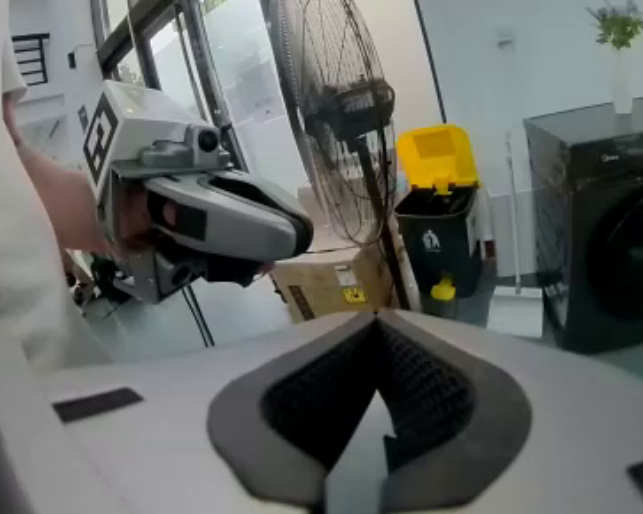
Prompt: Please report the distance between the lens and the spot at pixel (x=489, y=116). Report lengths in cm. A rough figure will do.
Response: Approx. 97 cm

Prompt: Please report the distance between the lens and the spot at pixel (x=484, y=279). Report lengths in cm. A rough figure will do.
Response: Approx. 131 cm

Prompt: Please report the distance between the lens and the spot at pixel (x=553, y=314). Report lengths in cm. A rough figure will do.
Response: Approx. 84 cm

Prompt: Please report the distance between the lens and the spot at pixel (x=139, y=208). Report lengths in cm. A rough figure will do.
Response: Approx. 18 cm

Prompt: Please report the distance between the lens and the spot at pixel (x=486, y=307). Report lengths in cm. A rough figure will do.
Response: Approx. 117 cm

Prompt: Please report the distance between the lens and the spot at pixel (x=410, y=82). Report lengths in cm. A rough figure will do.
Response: Approx. 122 cm

